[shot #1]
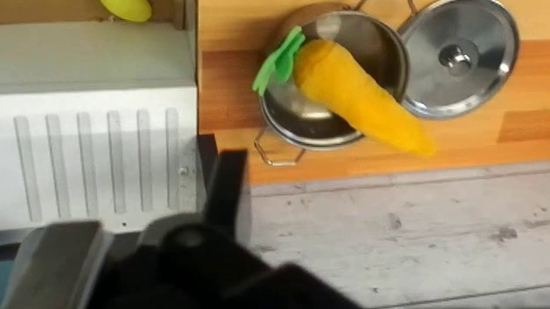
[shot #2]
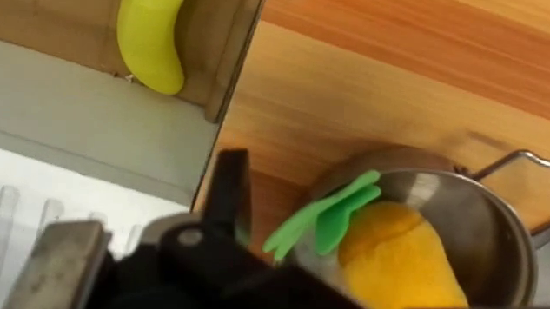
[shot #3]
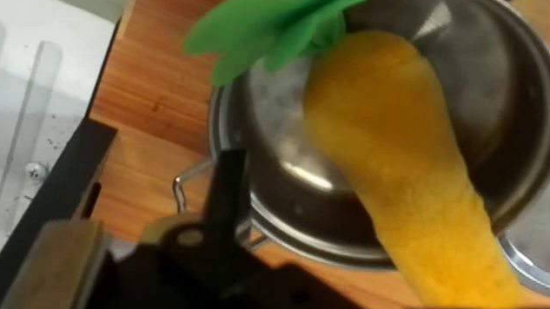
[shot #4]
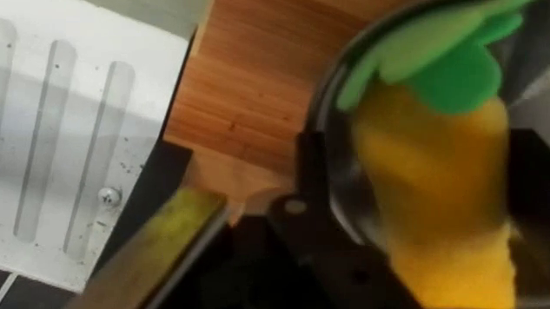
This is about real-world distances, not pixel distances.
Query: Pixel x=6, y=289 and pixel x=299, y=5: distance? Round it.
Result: About 0.15 metres apart.
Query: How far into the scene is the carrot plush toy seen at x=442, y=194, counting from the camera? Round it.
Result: It's about 0.16 metres away.
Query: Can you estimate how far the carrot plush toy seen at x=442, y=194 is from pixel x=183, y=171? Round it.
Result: Estimated: 0.09 metres.
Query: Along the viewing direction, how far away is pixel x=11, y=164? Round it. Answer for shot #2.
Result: It's roughly 0.27 metres from the lens.
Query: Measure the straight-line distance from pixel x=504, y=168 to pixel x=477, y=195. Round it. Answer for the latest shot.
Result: They're about 0.01 metres apart.
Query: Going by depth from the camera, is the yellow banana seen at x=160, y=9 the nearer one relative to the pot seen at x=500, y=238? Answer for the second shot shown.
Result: No
